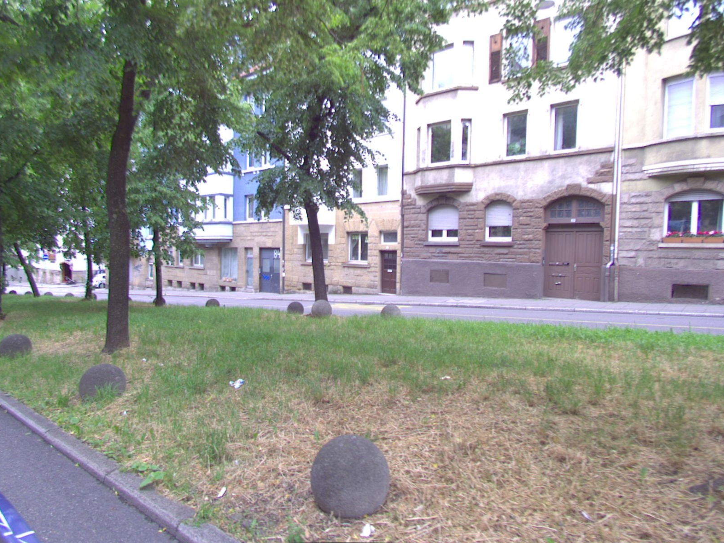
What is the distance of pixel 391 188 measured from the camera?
2178cm

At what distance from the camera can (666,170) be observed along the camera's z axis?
14.7 metres

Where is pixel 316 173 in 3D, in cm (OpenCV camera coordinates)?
(-120, -250, 1178)

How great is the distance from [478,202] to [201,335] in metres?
14.3

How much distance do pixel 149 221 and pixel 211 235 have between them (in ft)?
57.0

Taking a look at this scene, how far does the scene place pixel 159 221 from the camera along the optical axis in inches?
524

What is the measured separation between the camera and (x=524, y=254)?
705 inches

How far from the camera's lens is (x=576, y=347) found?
5881 millimetres

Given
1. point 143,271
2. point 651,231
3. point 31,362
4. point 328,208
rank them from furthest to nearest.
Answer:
point 143,271 → point 651,231 → point 328,208 → point 31,362

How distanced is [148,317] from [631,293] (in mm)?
15084

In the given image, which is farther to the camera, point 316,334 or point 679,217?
point 679,217

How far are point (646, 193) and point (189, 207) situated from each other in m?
15.6

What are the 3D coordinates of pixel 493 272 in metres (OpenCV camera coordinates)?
(5.35, 0.05, 18.64)

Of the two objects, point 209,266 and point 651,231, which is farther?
point 209,266

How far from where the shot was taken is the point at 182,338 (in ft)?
25.1

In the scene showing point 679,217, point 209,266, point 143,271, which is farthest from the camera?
point 143,271

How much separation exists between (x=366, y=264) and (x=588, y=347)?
57.4 ft

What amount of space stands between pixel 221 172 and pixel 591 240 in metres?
14.6

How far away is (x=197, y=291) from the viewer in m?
33.3

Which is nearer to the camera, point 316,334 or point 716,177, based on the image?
point 316,334

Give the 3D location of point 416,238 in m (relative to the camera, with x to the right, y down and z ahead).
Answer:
(2.51, -1.51, 21.01)

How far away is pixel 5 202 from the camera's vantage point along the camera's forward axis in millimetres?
12364

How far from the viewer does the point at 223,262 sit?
104 ft
